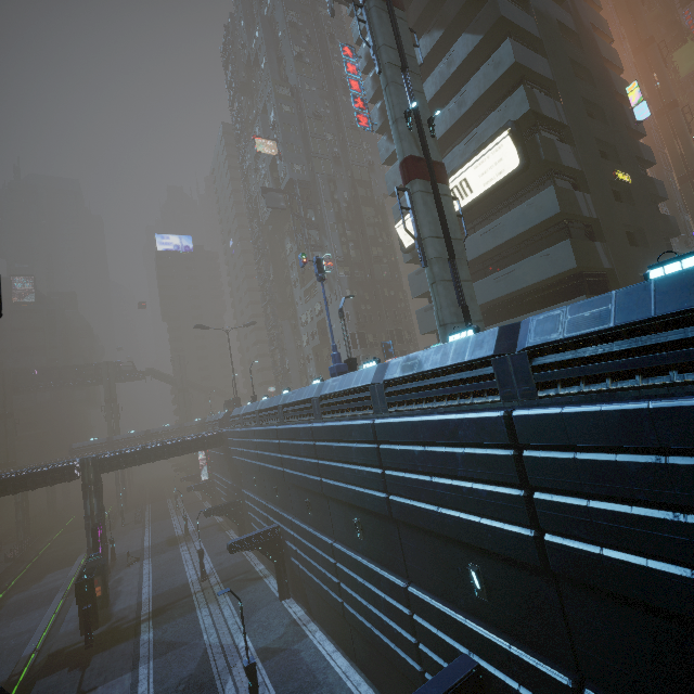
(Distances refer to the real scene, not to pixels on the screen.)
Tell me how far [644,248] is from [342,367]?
20956 millimetres

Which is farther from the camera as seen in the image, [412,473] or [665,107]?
[665,107]

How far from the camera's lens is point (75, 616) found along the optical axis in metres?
27.9

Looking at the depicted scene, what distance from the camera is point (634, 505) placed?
6441 mm

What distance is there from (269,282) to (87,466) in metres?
34.5

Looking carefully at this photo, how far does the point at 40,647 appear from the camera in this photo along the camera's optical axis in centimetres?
2605

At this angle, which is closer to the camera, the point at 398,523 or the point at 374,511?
the point at 398,523

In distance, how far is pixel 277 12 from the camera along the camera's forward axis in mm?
50625

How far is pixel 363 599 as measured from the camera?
51.2ft

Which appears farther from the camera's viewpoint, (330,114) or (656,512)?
(330,114)

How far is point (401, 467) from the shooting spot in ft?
39.8

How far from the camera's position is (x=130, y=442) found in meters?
64.6

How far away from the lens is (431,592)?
39.1 feet

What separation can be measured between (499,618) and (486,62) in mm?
26902

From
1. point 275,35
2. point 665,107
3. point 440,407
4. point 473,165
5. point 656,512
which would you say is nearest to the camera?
point 656,512

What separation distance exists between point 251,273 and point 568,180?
222 feet

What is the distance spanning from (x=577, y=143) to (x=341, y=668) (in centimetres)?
3148

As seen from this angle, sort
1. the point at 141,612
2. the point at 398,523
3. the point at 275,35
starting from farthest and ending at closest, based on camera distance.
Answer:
the point at 275,35, the point at 141,612, the point at 398,523

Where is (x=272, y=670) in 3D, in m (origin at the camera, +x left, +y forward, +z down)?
(3.84, 17.92, 16.72)

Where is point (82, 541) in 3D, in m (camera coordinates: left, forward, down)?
(41.04, 53.94, 30.26)

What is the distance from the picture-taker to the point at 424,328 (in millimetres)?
26984

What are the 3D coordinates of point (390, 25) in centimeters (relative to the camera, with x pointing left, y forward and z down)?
(-198, 1562, -1447)

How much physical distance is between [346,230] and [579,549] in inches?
1799
